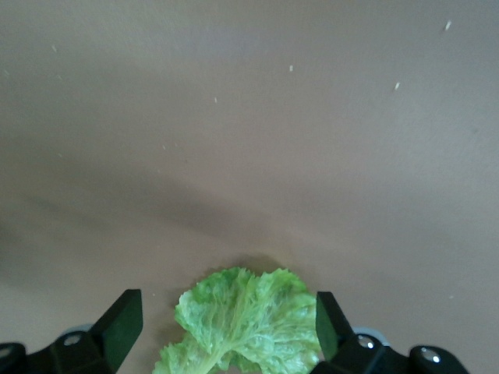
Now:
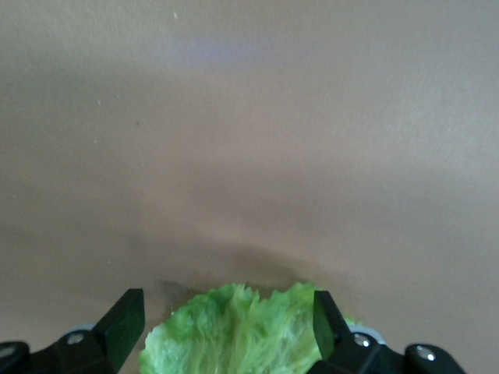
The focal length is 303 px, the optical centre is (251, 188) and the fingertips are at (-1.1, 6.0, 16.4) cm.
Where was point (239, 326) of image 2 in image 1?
[240, 295]
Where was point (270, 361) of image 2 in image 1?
[258, 318]
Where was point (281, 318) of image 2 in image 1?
[268, 291]
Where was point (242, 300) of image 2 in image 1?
[243, 278]
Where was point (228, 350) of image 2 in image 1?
[232, 310]
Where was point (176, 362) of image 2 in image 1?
[197, 316]
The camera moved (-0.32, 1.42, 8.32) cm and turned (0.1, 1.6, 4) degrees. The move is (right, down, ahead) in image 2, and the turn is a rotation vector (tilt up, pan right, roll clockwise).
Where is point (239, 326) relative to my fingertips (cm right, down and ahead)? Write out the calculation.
In image 1: (240, 295)
Lens distortion: small
With the camera's turn undone = (240, 295) rotated by (-0.1, -1.6, -4) degrees = (239, 297)
Parallax in y = 297 − 326 = -29 px
Pixels from centre = 297 − 188 = 109 px
Depth = (focal length × move down − pixels from centre × move ahead) / parallax = (303 × 1.42 − 109 × 8.32) / (-29) = (430.26 − 906.88) / (-29) = -476.62 / (-29) = 16.4 cm
Right of the camera = (x − centre x) × depth / focal length = (239 − 251) × 16.4 / 303 = -0.6 cm
Down from the camera = (y − centre y) × depth / focal length = (326 − 188) × 16.4 / 303 = 7.5 cm
Offset = (right, down, depth) − fingertips = (-0.6, 7.5, 16.4) − (-1.1, 6.0, 16.4) = (0.5, 1.5, 0.0) cm
Would the fingertips close on that exact spot? maybe
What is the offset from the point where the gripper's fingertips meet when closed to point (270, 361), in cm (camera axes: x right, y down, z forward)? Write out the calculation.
In image 1: (258, 318)
Lens distortion: small
With the camera's turn undone = (258, 318) rotated by (-0.1, -1.6, -4) degrees = (259, 318)
Parallax in y = 318 − 361 = -43 px
Pixels from centre = 318 − 188 = 130 px
Depth = (focal length × move down − pixels from centre × move ahead) / parallax = (303 × 1.42 − 130 × 8.32) / (-43) = (430.26 − 1081.6) / (-43) = -651.34 / (-43) = 15.1 cm
Right of the camera = (x − centre x) × depth / focal length = (270 − 251) × 15.1 / 303 = 0.9 cm
Down from the camera = (y − centre y) × depth / focal length = (361 − 188) × 15.1 / 303 = 8.6 cm
Offset = (right, down, depth) − fingertips = (0.9, 8.6, 15.1) − (-1.1, 6.0, 16.4) = (2.0, 2.6, -1.3) cm
Would the fingertips close on that exact spot? no
